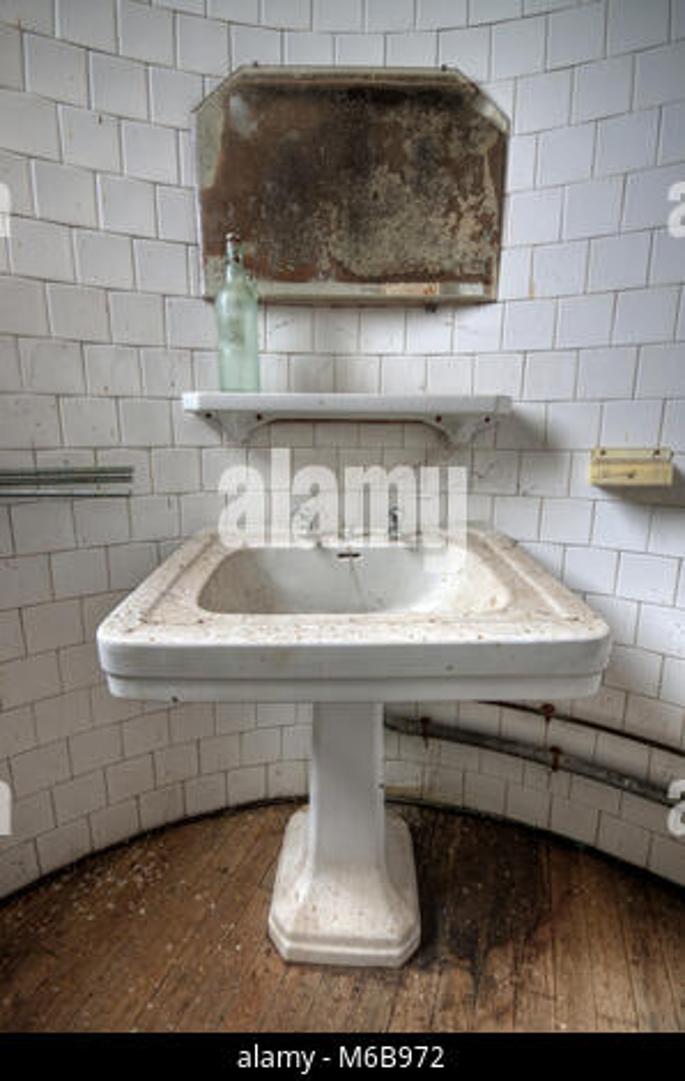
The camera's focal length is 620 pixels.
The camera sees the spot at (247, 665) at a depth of 77 centimetres.
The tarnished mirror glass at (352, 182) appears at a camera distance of 120 centimetres.
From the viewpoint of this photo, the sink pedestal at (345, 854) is 113 centimetres away.
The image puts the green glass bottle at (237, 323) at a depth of 117 centimetres.
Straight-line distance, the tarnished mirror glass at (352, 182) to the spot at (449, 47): 30 centimetres.
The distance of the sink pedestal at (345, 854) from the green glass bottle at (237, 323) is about 100 centimetres.
